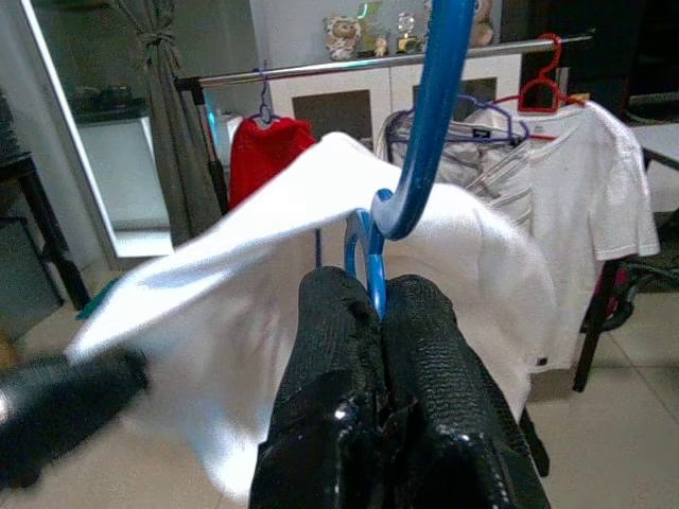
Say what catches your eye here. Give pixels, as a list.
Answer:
- clothes rail (394,64)

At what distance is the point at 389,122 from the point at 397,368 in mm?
875

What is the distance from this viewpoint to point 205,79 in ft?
2.813

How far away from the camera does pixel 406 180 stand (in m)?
0.066

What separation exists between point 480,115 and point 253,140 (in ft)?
1.464

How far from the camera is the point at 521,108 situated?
79.3cm

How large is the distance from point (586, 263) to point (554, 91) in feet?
1.087

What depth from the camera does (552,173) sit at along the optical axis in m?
0.755

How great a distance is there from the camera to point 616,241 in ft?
2.452

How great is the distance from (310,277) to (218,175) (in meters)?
0.863

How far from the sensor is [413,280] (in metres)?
0.085

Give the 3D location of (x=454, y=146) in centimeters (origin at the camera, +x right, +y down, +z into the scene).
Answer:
(22.4, -20.2, 81.9)

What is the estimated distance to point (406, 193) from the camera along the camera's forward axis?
6.7cm

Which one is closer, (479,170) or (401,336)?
(401,336)

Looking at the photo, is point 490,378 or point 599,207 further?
point 599,207

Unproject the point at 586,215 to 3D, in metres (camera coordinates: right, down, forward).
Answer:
(0.458, -0.066, 0.781)

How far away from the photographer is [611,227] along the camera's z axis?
29.48 inches
